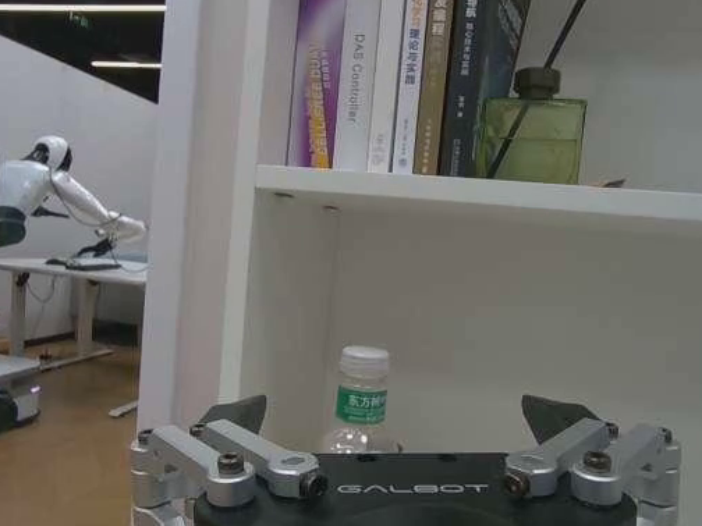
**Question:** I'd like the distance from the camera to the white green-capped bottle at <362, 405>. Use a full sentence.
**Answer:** Relative to the camera, the white green-capped bottle at <362, 405> sits at a depth of 43.4 centimeters.

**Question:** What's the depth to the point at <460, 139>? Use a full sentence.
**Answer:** From the viewpoint of this photo, the point at <460, 139> is 44.5 centimeters away.

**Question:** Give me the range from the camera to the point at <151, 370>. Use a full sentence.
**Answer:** The estimated depth of the point at <151, 370> from the camera is 73.4 centimeters.

